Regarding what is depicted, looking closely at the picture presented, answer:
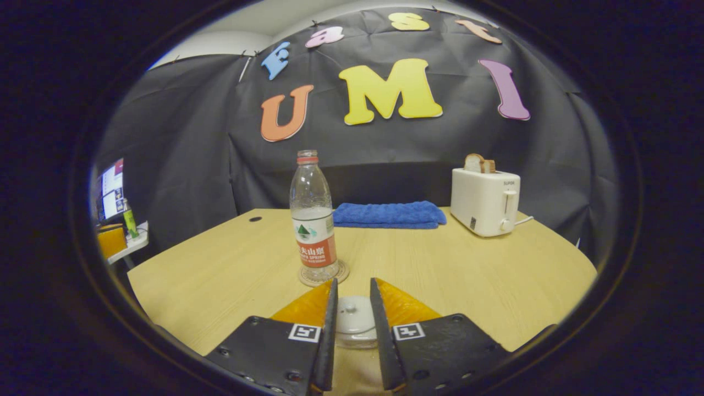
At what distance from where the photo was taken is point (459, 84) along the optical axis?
396mm

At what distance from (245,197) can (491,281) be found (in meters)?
1.140

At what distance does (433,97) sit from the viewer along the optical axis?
0.459m

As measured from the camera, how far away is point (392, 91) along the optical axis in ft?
1.666

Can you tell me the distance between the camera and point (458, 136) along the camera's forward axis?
18.43 inches

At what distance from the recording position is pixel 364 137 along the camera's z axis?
597mm

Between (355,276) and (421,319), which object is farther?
(355,276)

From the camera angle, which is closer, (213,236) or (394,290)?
(394,290)

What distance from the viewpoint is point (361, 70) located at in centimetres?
52.1

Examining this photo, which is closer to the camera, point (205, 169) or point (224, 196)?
point (205, 169)

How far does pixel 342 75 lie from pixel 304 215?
70.8 centimetres

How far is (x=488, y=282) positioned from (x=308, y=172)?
0.337m

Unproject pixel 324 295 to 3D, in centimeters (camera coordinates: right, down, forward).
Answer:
(-2.0, 7.2, 10.3)

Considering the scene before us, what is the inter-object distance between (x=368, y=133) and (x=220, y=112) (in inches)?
38.17

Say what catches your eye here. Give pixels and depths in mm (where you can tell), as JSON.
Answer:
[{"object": "clear water bottle", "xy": [313, 214]}, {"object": "white toaster", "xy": [485, 201], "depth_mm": 314}, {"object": "folded blue towel", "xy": [388, 214], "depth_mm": 544}, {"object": "round coaster", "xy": [324, 275], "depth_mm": 256}, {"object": "white teapot lid", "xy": [352, 319]}]

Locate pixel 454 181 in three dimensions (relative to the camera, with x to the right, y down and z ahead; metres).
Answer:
(0.308, -0.075, 0.478)

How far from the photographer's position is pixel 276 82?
68.9cm

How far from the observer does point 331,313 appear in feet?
0.268
